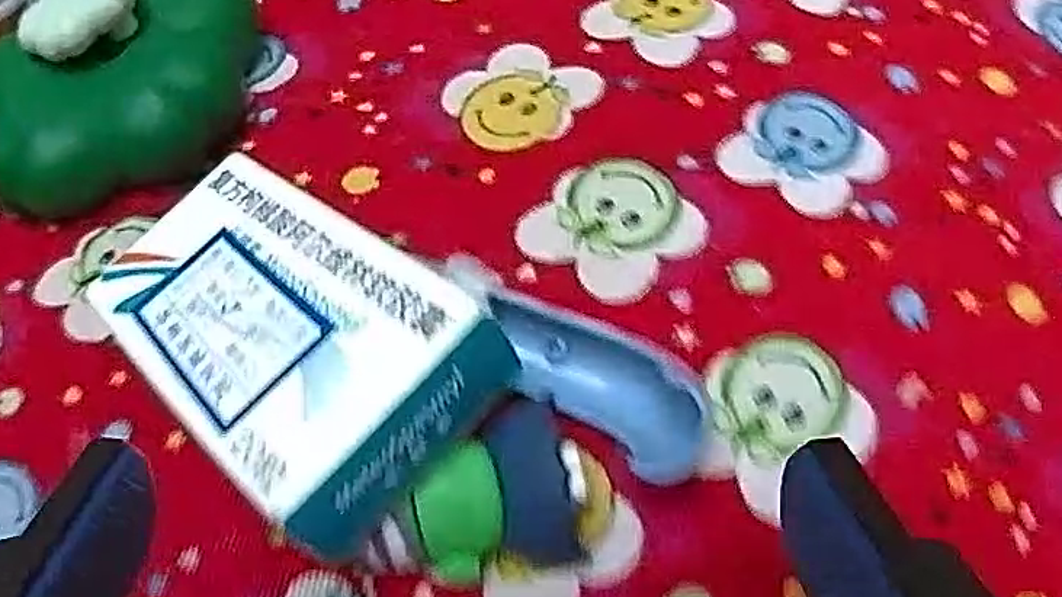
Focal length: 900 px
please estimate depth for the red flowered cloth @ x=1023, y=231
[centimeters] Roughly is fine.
I'd say 18 cm.
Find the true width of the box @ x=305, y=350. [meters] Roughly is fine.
Maybe 0.05 m.
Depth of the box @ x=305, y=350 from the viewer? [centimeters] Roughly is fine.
About 15 cm.
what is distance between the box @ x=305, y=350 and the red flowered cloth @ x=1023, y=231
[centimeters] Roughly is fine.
It's about 16 cm.
